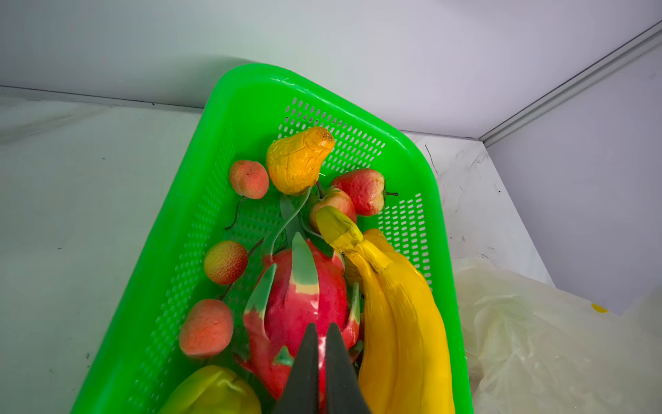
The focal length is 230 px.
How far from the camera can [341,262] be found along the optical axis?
20.2cm

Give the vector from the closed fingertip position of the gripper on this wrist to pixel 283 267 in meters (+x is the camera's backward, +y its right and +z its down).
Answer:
(-0.082, -0.031, -0.006)

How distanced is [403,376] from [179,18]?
332 millimetres

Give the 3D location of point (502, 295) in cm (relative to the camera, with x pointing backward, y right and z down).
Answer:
(-26.1, 19.9, 9.6)

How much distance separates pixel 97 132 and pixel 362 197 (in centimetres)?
28.7

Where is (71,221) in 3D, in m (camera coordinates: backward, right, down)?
(-0.198, -0.216, 0.014)

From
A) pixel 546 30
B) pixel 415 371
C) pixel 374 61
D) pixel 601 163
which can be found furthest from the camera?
pixel 601 163

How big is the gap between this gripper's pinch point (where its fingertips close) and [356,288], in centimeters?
11.0

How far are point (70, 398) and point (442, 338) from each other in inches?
10.58

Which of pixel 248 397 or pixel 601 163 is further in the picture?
pixel 601 163

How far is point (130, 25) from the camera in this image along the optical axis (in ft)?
0.676

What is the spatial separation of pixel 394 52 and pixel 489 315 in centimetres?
32.8

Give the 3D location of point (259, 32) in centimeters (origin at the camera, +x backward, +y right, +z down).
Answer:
(-24.3, -6.9, -16.7)

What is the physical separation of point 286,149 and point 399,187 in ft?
0.527

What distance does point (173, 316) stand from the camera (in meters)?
0.168

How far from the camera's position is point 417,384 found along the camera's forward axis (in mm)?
154

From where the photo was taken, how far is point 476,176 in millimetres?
564

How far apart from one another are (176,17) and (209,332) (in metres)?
0.255

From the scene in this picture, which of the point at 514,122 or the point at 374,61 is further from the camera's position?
the point at 514,122

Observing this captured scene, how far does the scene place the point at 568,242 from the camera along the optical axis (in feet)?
1.881

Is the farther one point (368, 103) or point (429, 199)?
point (368, 103)

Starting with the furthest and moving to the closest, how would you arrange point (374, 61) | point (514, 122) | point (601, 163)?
point (514, 122) → point (601, 163) → point (374, 61)

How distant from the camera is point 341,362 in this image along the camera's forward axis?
0.071 metres

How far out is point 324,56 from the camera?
0.291 meters

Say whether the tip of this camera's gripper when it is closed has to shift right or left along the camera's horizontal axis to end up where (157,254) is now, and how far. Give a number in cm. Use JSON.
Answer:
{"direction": "left", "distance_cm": 9.9}

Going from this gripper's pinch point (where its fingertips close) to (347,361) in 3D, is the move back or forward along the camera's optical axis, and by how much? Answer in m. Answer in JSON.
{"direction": "back", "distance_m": 0.022}

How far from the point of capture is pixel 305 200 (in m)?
0.250
